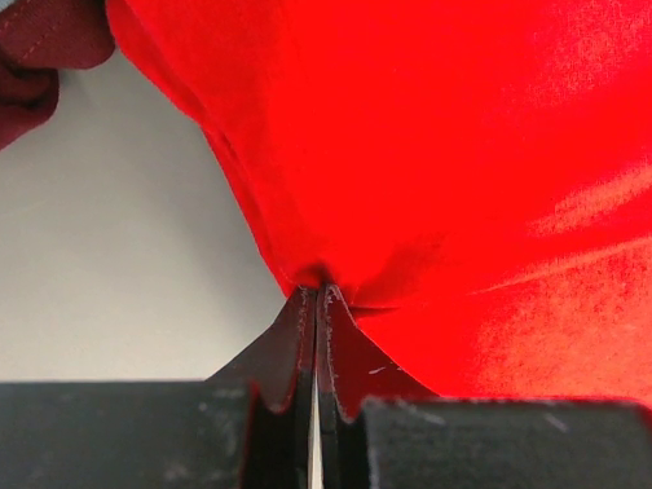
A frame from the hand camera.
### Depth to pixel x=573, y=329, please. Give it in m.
0.146 m

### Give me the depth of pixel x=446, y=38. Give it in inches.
4.3 in

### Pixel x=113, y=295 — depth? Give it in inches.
6.8 in

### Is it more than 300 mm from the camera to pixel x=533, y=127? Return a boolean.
false

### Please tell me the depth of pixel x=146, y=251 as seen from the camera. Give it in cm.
16.0 cm

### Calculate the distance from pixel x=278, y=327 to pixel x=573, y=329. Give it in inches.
3.5 in

